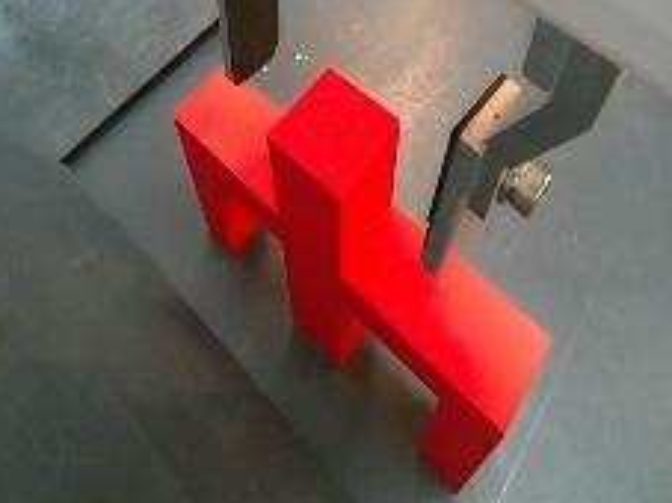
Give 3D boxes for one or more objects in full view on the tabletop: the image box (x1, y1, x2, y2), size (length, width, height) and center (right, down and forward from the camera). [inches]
red block: [175, 71, 551, 491]; [5.9, 1.3, 3.9]; [0.0, -0.1, 7.3] in

